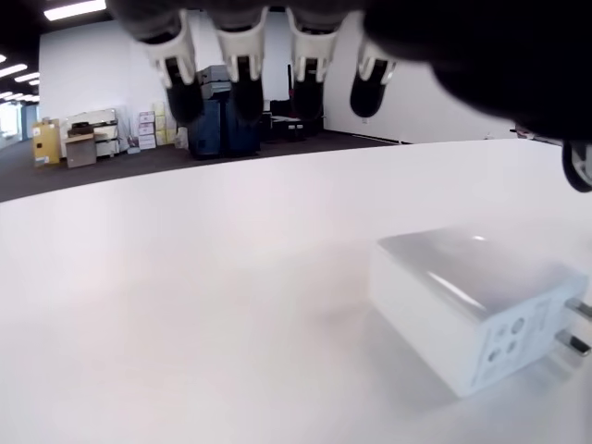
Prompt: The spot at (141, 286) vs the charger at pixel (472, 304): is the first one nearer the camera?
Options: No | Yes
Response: No

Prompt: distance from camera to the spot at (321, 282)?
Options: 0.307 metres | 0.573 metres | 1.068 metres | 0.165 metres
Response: 0.165 metres

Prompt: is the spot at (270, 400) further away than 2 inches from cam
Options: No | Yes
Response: Yes

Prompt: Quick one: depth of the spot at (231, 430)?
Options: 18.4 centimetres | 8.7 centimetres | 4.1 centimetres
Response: 8.7 centimetres

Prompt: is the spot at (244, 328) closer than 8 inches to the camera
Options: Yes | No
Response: Yes

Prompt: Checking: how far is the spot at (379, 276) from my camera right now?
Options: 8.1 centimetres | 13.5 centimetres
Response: 13.5 centimetres

